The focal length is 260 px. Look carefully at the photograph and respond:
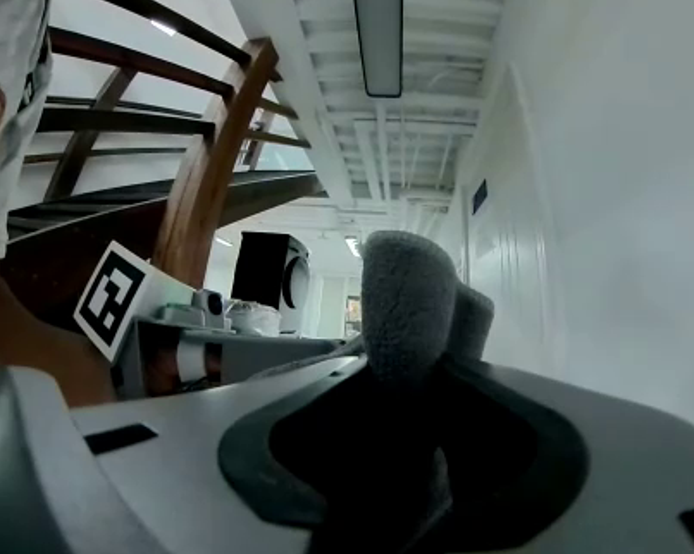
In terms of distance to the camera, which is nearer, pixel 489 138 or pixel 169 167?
pixel 489 138

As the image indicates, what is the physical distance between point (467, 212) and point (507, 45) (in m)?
1.184

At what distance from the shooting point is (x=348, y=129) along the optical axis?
7.184 feet

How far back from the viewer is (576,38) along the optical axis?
0.339 metres

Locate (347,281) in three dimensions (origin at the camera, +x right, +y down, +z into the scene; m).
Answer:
(-0.002, 0.083, 4.950)

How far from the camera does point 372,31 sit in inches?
34.31

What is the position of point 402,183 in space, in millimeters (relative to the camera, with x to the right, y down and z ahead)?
(567, -990, 2578)

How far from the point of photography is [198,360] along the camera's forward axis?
0.542 ft

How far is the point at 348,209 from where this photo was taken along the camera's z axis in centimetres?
338.8

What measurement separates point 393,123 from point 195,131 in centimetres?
130.2

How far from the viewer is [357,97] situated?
5.649ft

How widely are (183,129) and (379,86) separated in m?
1.031

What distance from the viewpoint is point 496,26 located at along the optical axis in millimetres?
884

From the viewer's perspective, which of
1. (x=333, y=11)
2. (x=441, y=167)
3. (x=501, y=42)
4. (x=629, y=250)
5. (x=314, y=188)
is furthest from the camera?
(x=314, y=188)

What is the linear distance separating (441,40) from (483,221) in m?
1.176

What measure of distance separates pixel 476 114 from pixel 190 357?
1.994 meters

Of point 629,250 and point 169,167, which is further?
point 169,167

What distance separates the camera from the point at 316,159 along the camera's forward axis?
2.330 m

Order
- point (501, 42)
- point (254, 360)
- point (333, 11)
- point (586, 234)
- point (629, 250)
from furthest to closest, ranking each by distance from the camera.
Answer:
point (333, 11), point (501, 42), point (586, 234), point (629, 250), point (254, 360)

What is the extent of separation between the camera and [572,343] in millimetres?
526

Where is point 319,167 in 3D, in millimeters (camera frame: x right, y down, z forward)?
(-305, -1079, 2477)

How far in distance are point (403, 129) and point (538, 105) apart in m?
1.181
